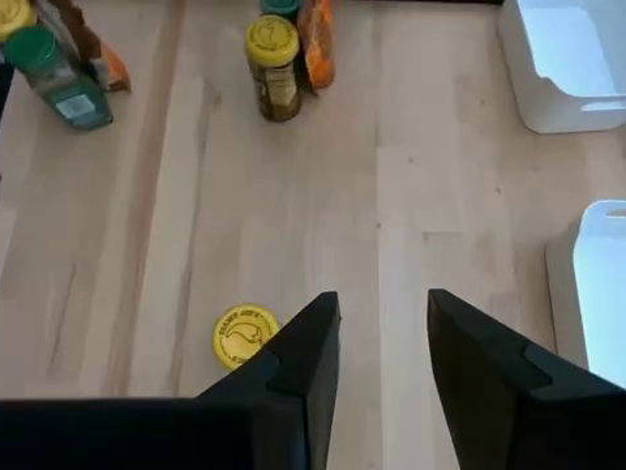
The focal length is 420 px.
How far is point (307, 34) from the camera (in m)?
0.40
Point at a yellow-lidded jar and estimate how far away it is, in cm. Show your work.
Location: (244, 336)
Edges: (215, 355), (266, 308)
Span in the image = √((266 − 215)² + (355 − 308)²) = 69 px
Actual span ≈ 4.8 cm
Depth = focal length × actual span ÷ span in the image = 420 × 4.8 ÷ 69 = 29.2 cm
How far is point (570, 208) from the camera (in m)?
0.46
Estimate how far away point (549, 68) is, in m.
0.51
